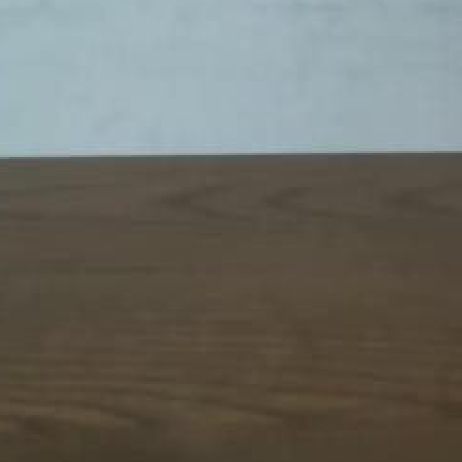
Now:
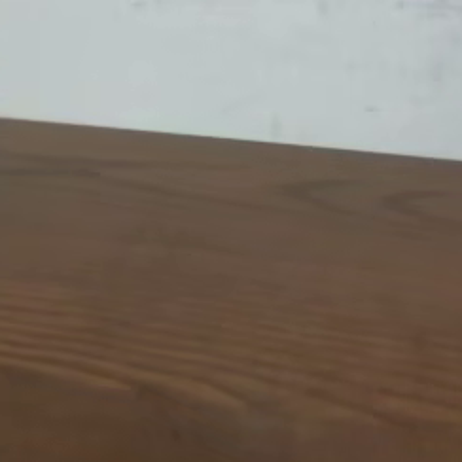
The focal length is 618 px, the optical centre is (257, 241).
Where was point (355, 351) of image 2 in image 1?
[244, 353]
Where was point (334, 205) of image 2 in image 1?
[216, 211]
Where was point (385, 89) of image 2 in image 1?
[255, 92]
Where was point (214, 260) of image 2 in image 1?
[98, 281]
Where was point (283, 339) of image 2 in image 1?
[172, 352]
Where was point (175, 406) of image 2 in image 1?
[64, 436]
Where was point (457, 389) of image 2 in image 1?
[345, 375]
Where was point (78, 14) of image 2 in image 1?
out of view
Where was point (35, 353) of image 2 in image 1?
out of view
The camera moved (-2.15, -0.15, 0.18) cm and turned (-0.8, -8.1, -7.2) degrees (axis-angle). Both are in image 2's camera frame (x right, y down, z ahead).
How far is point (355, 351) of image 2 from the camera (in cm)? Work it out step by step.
In image 1: (244, 353)
Lens distortion: small
Without the rotation = (244, 353) rotated by (0.8, 8.1, 7.2) degrees = (318, 348)
Disparity in x = 318 − 355 = -37 px
Pixels from centre = 318 − 257 = 61 px
Depth = (focal length × move right − pixels from centre × move ahead) / disparity = (618 × (-2.15) − 61 × 0.18) / (-37) = (-1328.7 − 10.98) / (-37) = -1339.68 / (-37) = 36.2 cm
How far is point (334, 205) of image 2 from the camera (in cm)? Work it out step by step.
In image 1: (216, 211)
Lens distortion: small
Without the rotation = (216, 211) rotated by (0.8, 8.1, 7.2) degrees = (308, 203)
Disparity in x = 308 − 334 = -26 px
Pixels from centre = 308 − 257 = 51 px
Depth = (focal length × move right − pixels from centre × move ahead) / disparity = (618 × (-2.15) − 51 × 0.18) / (-26) = (-1328.7 − 9.18) / (-26) = -1337.88 / (-26) = 51.5 cm
